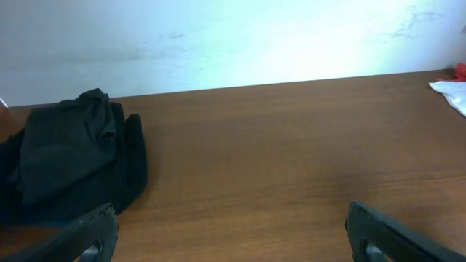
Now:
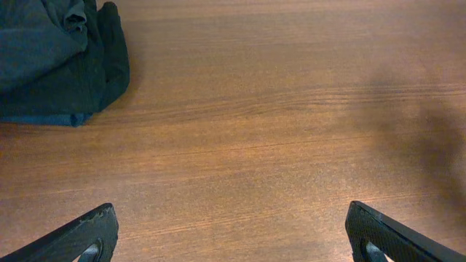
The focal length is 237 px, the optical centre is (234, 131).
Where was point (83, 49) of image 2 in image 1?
[110, 161]
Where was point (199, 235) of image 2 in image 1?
out of view
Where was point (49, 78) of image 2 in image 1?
[80, 186]
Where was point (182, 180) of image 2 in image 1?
out of view
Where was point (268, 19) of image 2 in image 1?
[267, 119]
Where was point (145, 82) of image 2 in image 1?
[160, 182]
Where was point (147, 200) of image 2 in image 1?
out of view
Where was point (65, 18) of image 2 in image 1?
[101, 136]
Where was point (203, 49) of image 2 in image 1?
[212, 149]
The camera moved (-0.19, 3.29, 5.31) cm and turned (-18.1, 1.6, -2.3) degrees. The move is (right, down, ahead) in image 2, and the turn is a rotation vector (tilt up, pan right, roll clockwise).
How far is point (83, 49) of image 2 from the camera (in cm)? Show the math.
Same point in image 1: (110, 161)
Lens distortion: small
Corrected for the turn = (110, 161) rotated by (18.1, -1.6, 2.3) degrees = (100, 80)
Shift in y = 80 - 49 = 31 px
Pixels from centre = 80 - 131 = -51 px
Depth = (focal length * move down - pixels from centre * move ahead) / shift = (237 * 3.29 - (-51) * 5.31) / 31 = (779.73 - (-270.81)) / 31 = 1050.54 / 31 = 33.9 cm
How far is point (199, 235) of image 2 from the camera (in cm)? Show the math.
Same point in image 1: out of view, so can't triangulate
Estimated depth ~ 31.3 cm
